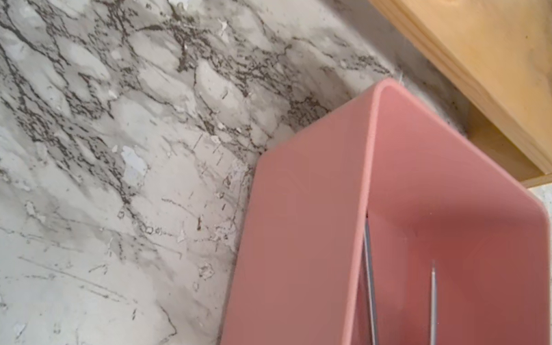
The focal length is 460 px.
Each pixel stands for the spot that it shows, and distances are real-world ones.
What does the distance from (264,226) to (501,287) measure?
145mm

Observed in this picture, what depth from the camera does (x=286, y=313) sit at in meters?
0.19

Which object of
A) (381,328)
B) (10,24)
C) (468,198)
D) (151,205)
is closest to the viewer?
(10,24)

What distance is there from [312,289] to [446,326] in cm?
14.7

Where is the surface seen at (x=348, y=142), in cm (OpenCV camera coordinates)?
(2.7, -1.1, 19.4)

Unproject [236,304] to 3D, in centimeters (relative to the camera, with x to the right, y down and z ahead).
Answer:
(-2.0, 6.0, 22.1)

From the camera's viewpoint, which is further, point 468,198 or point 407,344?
point 407,344

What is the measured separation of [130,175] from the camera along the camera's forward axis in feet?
0.68

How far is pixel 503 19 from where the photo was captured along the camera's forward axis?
315mm

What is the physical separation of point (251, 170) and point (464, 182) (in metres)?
0.11

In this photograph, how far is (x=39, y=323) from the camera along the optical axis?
0.17 m

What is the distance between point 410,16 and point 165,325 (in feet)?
0.61

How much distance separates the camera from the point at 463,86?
285mm

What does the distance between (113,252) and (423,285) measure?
20.2 centimetres

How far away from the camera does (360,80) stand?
33.7 cm

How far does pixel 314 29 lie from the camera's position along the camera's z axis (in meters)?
0.31

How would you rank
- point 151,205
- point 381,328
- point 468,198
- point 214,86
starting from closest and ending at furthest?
1. point 151,205
2. point 214,86
3. point 468,198
4. point 381,328

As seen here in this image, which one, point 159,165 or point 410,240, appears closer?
point 159,165

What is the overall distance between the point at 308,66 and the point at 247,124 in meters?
0.07

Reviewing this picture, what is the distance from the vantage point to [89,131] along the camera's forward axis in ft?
0.65

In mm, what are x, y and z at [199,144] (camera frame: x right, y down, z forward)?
(-41, -13, 236)

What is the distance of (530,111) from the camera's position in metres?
0.32

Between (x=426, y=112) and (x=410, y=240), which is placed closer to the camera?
(x=426, y=112)
